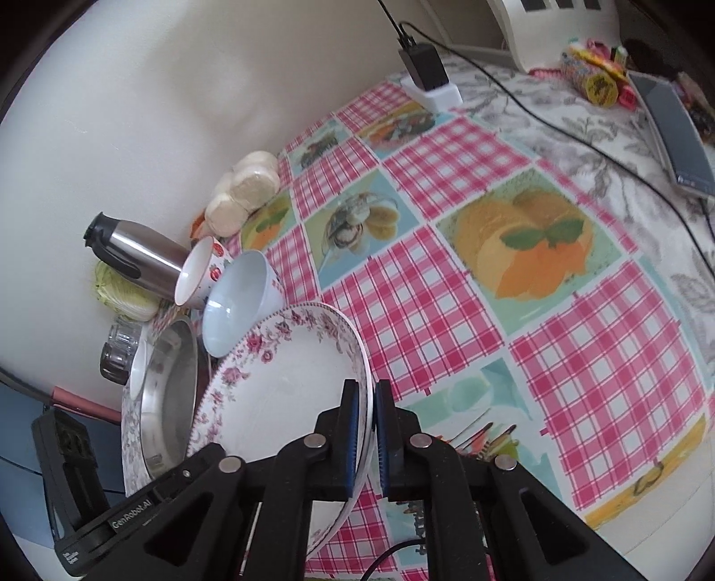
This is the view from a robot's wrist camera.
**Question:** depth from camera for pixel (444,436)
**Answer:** Measured from the camera, pixel (444,436) is 16.1 centimetres away.

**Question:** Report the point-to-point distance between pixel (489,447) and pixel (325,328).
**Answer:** The distance of pixel (489,447) from pixel (325,328) is about 13.1 centimetres.

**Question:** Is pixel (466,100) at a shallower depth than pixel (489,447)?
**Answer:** no

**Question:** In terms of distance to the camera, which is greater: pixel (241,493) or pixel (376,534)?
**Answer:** In this photo, of pixel (241,493) and pixel (376,534), the more distant one is pixel (376,534).

